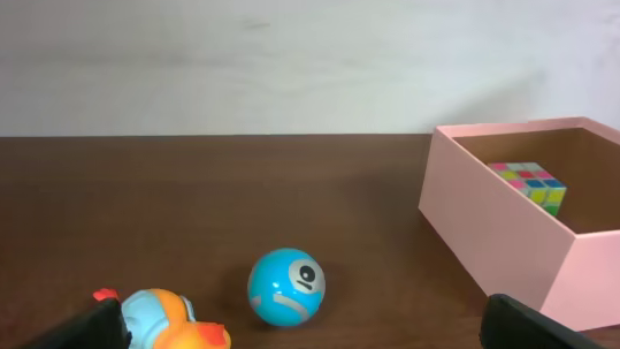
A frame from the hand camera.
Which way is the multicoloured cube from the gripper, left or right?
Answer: right
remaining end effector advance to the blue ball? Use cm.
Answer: approximately 13.6cm
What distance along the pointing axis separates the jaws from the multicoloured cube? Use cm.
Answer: approximately 27.5cm
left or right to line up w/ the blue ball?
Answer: left
